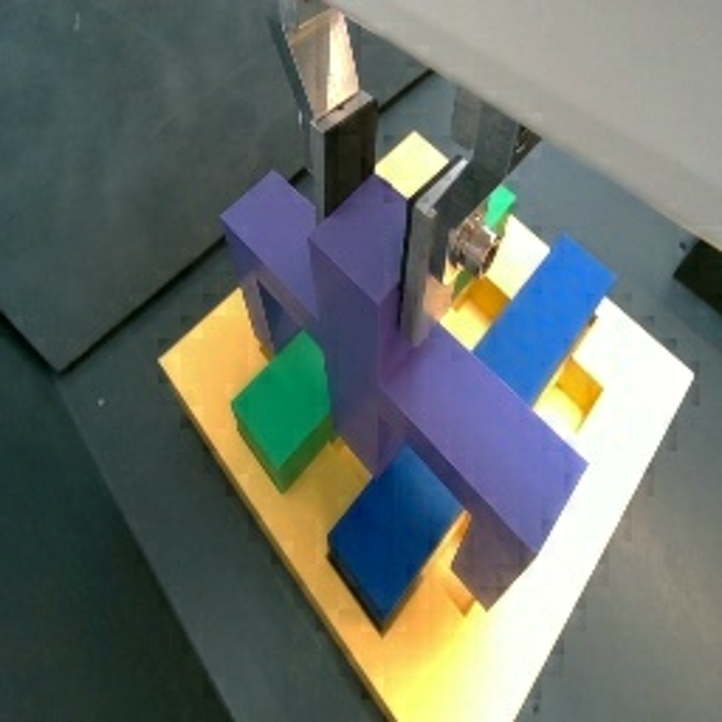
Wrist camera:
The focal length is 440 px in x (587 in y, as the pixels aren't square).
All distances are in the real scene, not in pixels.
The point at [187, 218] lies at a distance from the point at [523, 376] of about 26cm.
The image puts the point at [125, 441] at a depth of 30cm.
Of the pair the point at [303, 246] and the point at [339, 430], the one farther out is the point at [339, 430].
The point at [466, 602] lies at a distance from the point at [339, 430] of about 11cm.
